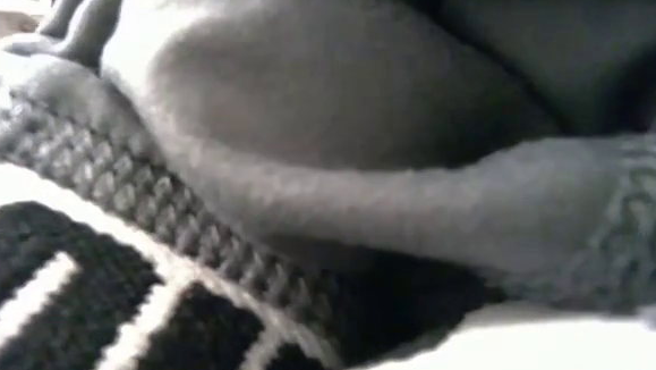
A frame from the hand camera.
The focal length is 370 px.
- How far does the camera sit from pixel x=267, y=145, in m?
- 0.074 m
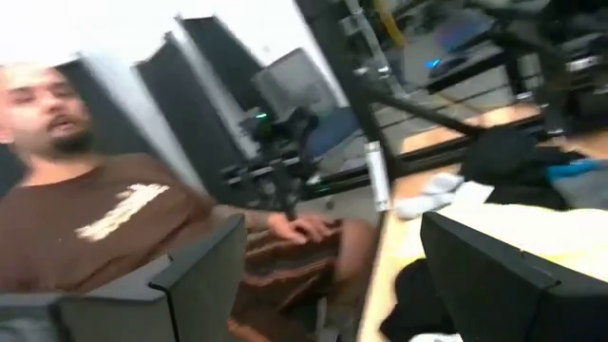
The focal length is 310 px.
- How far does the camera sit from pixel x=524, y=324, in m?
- 0.062 m
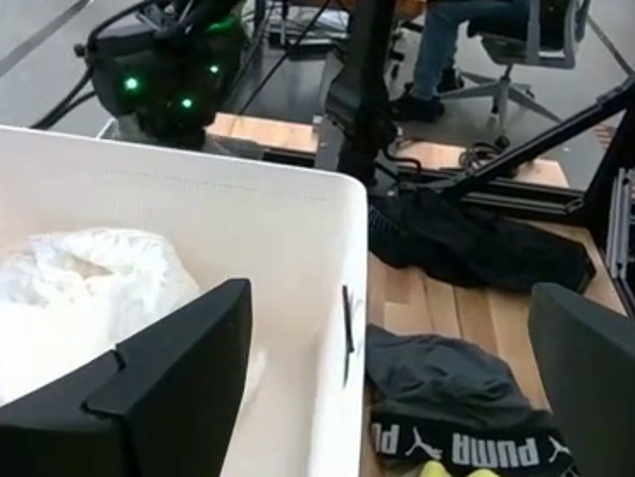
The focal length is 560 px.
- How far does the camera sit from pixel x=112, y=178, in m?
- 0.522 m
